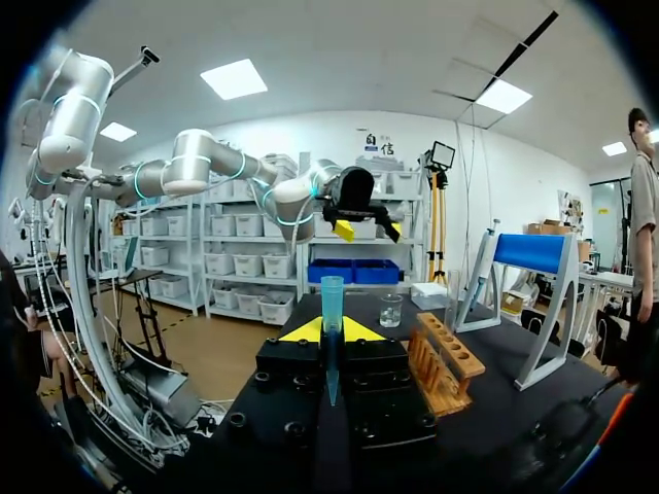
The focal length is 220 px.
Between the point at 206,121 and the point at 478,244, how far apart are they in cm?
421.8

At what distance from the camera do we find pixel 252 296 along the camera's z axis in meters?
2.062

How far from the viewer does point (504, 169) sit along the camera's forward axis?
2401 millimetres

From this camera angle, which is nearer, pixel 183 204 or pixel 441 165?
pixel 441 165

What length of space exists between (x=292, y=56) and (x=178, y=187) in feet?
6.057

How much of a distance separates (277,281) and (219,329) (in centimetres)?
83.0

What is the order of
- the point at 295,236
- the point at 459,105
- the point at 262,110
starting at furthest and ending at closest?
the point at 262,110, the point at 459,105, the point at 295,236

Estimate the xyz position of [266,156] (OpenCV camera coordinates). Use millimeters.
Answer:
(-699, -862, 2057)

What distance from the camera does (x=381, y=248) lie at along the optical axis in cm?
252.7

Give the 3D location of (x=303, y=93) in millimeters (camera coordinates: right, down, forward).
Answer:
(-356, -1715, 2097)

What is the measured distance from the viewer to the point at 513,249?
1.156 feet

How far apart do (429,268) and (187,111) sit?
3.503 meters

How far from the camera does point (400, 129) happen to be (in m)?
2.470

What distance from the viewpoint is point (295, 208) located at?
54.1 cm

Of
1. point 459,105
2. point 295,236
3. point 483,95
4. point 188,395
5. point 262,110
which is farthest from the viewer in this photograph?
point 262,110

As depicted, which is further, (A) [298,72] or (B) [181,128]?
(B) [181,128]

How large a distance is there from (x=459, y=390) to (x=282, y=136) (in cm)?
294.7

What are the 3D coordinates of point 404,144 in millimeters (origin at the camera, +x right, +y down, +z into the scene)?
(892, -1216, 2474)

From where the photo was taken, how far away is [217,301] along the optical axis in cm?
219.7

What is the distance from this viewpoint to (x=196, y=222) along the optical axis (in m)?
2.267

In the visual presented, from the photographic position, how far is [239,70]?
1.496 m

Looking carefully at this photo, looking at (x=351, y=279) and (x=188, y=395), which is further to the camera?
(x=351, y=279)

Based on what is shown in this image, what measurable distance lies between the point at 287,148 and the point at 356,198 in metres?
2.476
